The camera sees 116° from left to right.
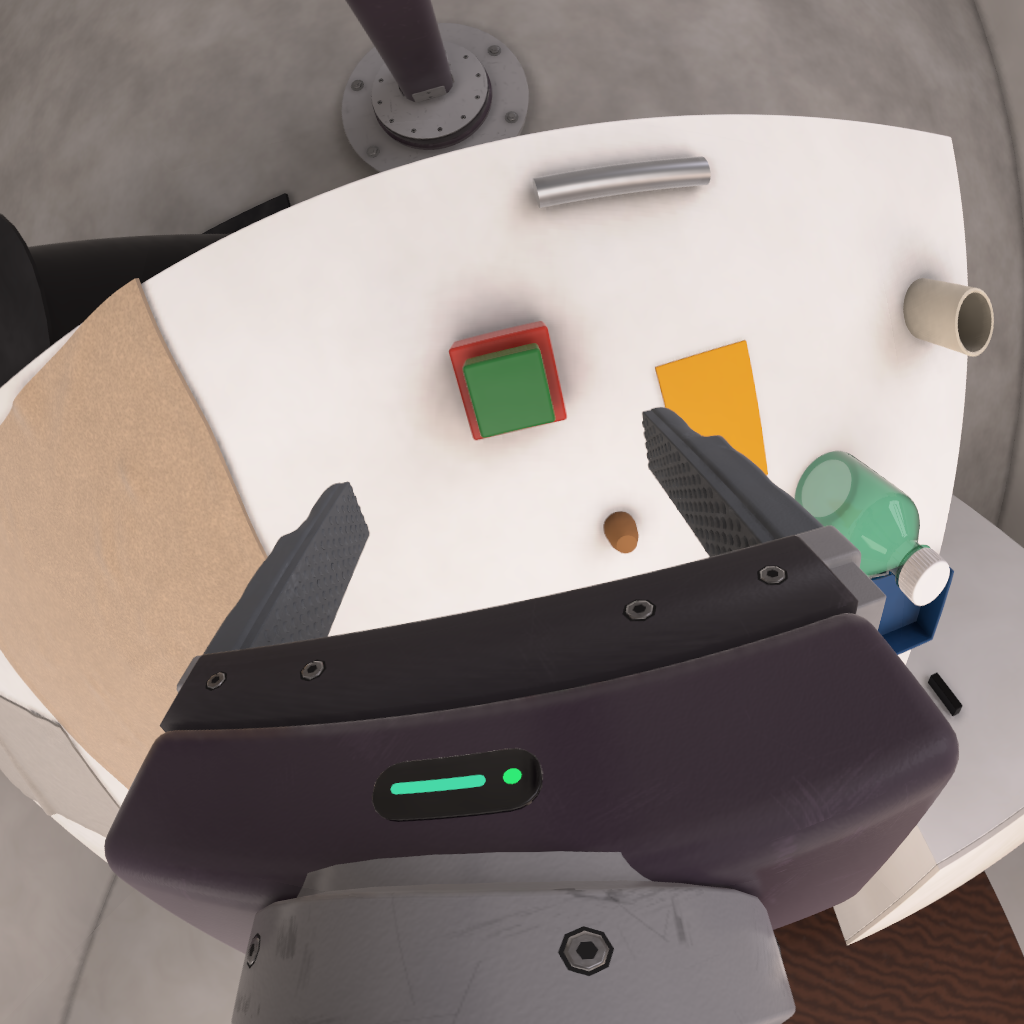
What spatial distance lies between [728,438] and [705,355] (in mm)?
60

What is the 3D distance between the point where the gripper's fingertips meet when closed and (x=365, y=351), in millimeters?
156

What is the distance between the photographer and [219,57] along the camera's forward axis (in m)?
0.642

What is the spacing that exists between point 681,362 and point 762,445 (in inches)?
3.41

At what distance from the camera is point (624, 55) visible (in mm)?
701

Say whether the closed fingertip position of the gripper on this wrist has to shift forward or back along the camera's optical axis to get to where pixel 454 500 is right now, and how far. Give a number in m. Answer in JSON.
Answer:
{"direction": "forward", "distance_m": 0.149}

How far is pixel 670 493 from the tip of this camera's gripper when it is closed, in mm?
63

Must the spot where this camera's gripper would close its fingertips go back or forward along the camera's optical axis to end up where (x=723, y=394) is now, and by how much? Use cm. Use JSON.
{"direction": "forward", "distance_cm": 11.5}

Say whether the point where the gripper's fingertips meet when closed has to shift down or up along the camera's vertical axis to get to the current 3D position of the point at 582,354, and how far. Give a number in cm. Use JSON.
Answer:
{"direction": "up", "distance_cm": 8.1}

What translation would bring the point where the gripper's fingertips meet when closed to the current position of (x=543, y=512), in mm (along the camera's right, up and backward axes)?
(26, -14, -155)

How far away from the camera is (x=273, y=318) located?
273 mm

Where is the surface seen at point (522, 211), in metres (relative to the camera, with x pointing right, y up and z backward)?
(0.006, 0.170, -0.251)

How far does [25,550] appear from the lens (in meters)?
0.344

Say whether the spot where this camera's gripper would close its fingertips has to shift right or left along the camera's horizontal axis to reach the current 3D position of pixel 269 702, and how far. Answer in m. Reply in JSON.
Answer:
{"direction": "left", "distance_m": 0.032}

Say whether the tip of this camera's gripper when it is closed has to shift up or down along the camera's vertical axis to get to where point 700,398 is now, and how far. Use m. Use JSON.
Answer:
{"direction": "up", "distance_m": 0.059}

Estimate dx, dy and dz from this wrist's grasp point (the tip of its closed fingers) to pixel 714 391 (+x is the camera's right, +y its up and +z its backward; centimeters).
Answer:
(13.5, 6.3, -11.5)

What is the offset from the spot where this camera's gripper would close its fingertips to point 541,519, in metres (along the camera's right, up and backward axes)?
(0.025, -0.019, -0.157)

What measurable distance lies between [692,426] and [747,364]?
5.6 centimetres

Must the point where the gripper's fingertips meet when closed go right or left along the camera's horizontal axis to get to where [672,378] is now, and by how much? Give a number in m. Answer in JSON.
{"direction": "right", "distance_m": 0.105}

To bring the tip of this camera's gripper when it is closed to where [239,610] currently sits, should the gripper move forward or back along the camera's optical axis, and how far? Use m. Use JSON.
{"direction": "back", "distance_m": 0.070}
